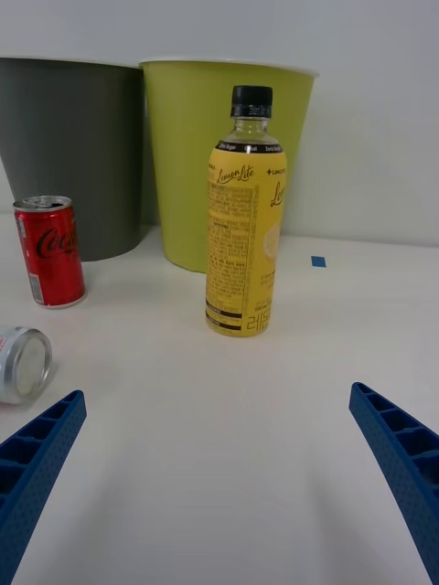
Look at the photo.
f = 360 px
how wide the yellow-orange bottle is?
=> 6.0cm
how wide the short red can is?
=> 4.8cm
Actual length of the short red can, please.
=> 11.2cm
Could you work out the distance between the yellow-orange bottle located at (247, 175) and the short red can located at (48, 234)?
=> 19.4cm
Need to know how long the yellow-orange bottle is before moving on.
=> 20.3cm
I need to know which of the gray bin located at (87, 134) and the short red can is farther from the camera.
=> the gray bin
